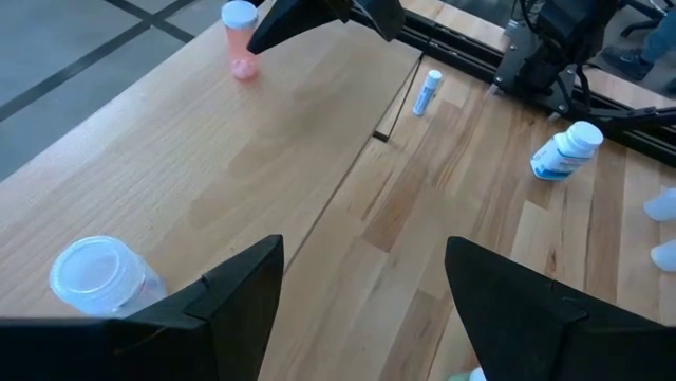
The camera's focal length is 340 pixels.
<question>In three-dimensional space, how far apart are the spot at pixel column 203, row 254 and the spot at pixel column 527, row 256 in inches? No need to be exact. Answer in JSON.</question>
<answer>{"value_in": 15}</answer>
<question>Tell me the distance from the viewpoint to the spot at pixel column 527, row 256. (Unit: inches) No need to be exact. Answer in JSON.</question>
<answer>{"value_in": 17}</answer>
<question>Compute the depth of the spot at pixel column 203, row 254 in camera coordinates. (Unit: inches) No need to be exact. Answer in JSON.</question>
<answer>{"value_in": 9}</answer>
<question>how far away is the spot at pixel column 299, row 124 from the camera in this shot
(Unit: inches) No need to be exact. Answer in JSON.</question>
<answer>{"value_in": 11}</answer>
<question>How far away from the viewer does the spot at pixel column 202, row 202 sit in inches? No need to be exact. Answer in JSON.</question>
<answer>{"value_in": 9}</answer>
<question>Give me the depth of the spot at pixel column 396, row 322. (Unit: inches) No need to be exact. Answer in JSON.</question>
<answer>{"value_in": 14}</answer>
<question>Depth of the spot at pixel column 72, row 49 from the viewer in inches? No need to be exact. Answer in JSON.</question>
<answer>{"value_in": 64}</answer>
